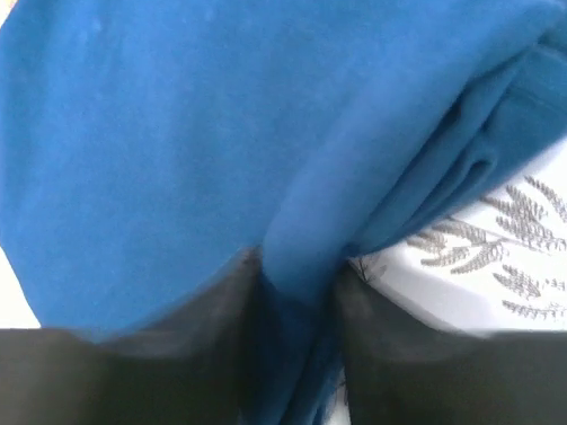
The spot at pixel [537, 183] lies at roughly 11.9 centimeters from the camera.
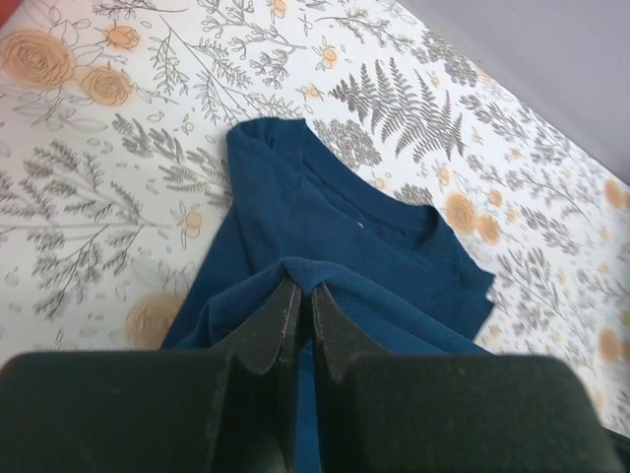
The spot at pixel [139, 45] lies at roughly 26.6 centimeters from the camera.
